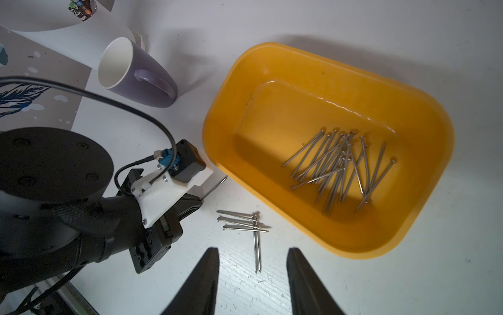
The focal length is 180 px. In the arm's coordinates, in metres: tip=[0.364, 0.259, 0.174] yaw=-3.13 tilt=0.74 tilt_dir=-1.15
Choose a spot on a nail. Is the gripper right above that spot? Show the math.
Nail: pixel (318, 134)
Spot straight below the gripper: (292, 219)
Error right in the image: about 0.039 m
Error up in the image: about 0.108 m
Image right, in the arm's axes = (cos(yaw), sin(yaw)) = (cos(-3.13), sin(-3.13)) = (-1.000, -0.012)
Image up, in the arm's axes = (-sin(yaw), cos(yaw)) = (0.012, -1.000)
Move = error right * image right + error up * image up = 0.039 * (-1.000, -0.012) + 0.108 * (0.012, -1.000) = (-0.038, -0.108) m
Goal = tip + move = (0.364, 0.259) + (-0.038, -0.108) = (0.326, 0.151) m
Distance to move = sqrt((-0.038)^2 + (-0.108)^2) = 0.114 m
Lined up (within 0.02 m)? 0.114 >= 0.02, so no
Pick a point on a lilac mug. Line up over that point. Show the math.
Lilac mug: pixel (131, 74)
Spot straight below the gripper: (292, 219)
Error right in the image: about -0.214 m
Error up in the image: about 0.188 m
Image right, in the arm's axes = (cos(yaw), sin(yaw)) = (cos(-3.13), sin(-3.13)) = (-1.000, -0.012)
Image up, in the arm's axes = (-sin(yaw), cos(yaw)) = (0.012, -1.000)
Move = error right * image right + error up * image up = -0.214 * (-1.000, -0.012) + 0.188 * (0.012, -1.000) = (0.216, -0.185) m
Goal = tip + move = (0.364, 0.259) + (0.216, -0.185) = (0.580, 0.074) m
Distance to move = sqrt(0.216^2 + (-0.185)^2) = 0.284 m
Lined up before the move (within 0.02 m)? 0.284 >= 0.02, so no
